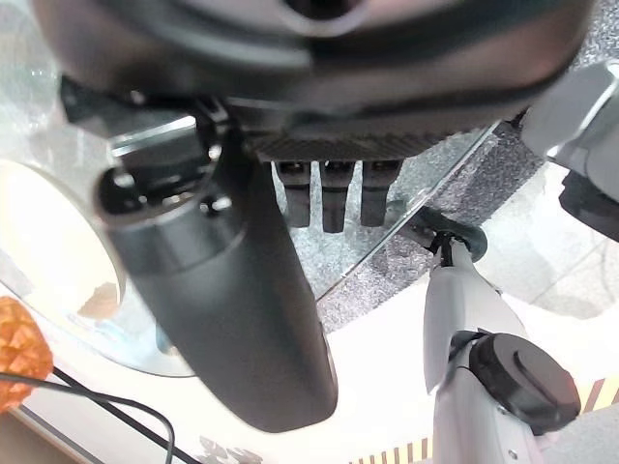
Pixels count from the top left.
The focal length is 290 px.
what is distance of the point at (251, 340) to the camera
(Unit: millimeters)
Roughly 63 millimeters from the viewpoint.

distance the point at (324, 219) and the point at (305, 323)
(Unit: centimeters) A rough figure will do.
Roughly 11 centimeters in a straight line.

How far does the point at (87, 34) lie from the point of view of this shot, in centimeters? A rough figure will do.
4 centimeters from the camera.

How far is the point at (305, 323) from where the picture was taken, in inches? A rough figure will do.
Close to 3 inches.

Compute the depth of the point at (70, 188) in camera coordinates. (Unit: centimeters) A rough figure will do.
27 centimeters, roughly.

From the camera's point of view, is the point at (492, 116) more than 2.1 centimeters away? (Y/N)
Y

